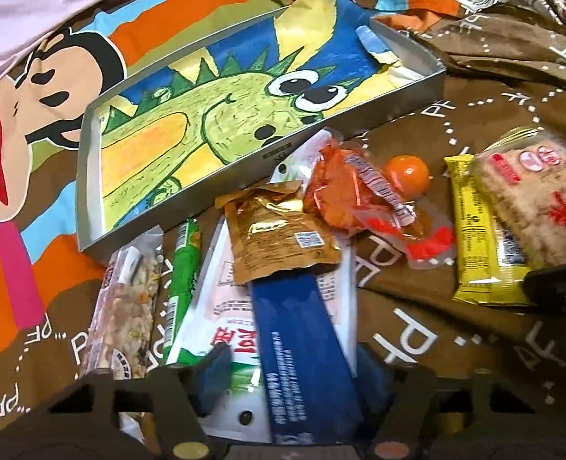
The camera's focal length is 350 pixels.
<question>Looking at this photo, what's the depth of the point at (55, 204)? Answer in centimeters. Leave out the unit.</question>
<answer>32.5</answer>
<question>How far is the point at (400, 153) located from the point at (134, 31)? Answer in centimeters. Leave out the unit.</question>
<answer>44.8</answer>
<question>Assess if the point at (65, 317) is at a larger distance from the camera than the point at (134, 31).</question>
<answer>no</answer>
<question>Can you tell me which is farther away, the point at (547, 107) or the point at (190, 148)?</question>
<answer>point at (190, 148)</answer>
